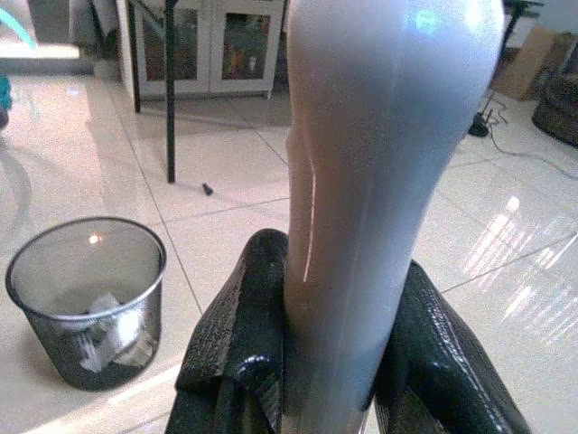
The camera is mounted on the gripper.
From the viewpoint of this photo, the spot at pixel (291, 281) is 60 mm away.
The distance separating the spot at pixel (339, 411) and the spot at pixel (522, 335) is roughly 1108 mm.
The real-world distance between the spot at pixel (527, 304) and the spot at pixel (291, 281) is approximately 1226 mm.
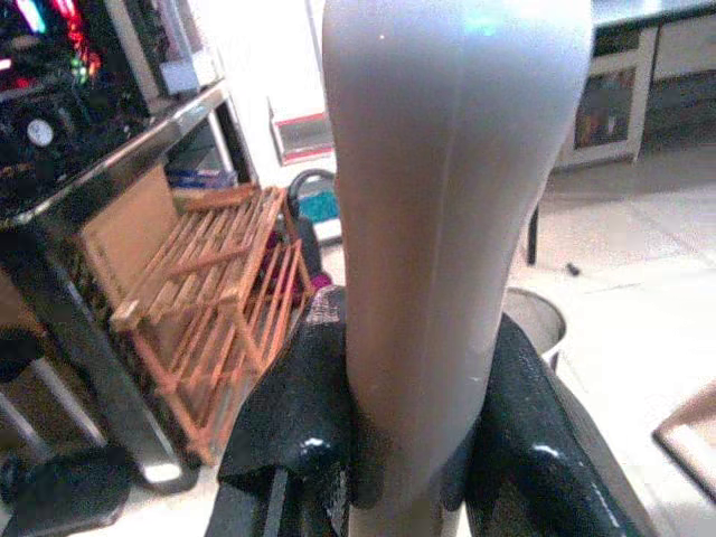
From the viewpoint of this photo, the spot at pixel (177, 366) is 958 mm away.
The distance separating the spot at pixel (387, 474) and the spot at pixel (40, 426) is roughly 1248 mm.
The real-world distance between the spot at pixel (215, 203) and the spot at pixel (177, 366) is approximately 427 mm.
